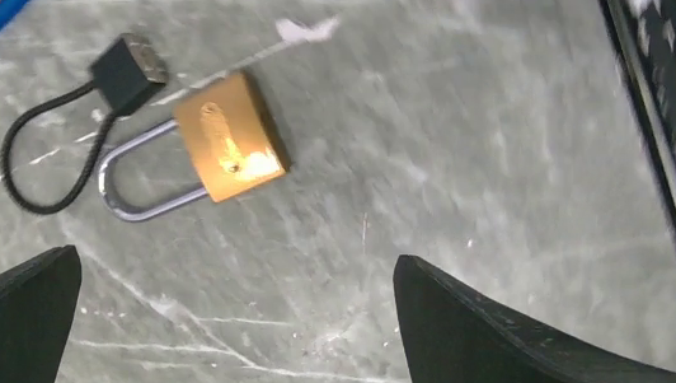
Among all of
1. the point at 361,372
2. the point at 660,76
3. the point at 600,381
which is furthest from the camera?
the point at 361,372

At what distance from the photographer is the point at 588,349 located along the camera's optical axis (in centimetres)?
9.5

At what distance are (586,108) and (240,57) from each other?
0.164m

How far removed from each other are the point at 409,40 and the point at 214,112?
0.334 ft

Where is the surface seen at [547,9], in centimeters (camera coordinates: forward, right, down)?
(25.2, 8.9, -7.8)

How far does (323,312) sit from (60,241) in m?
0.176

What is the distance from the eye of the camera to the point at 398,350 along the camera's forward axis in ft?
0.973

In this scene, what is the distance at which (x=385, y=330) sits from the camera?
29.6 cm

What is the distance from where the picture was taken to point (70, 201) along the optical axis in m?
0.319

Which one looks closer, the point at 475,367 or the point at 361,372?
the point at 475,367

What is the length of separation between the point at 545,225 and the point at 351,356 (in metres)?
0.120

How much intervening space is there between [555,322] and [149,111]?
0.237 metres

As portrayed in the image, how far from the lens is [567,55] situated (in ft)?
0.834

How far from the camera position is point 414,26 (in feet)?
0.866

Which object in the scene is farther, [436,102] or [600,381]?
[436,102]

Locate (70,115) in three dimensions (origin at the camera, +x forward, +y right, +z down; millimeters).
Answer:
(312, -161, -46)

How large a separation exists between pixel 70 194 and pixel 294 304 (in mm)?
152

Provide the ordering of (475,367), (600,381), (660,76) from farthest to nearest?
(660,76)
(475,367)
(600,381)

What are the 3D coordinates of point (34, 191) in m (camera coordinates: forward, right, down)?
(0.328, -0.195, 0.000)

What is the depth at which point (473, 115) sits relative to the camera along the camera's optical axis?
0.874 ft

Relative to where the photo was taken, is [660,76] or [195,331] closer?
[660,76]

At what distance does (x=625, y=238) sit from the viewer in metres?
0.264

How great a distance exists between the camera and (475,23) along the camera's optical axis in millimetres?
259
